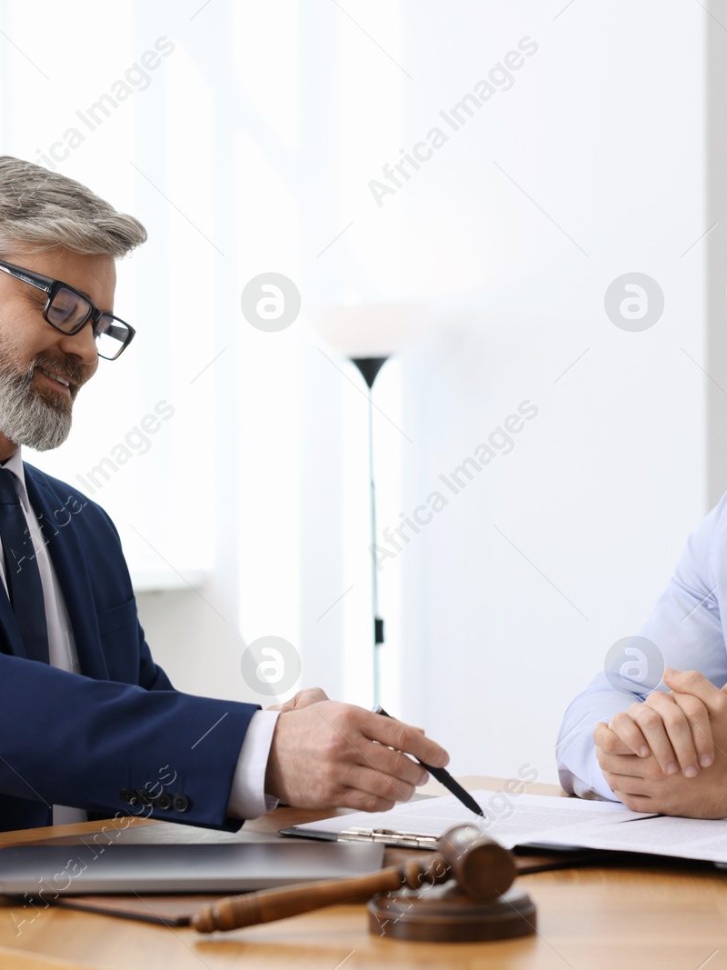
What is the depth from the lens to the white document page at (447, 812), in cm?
136.3
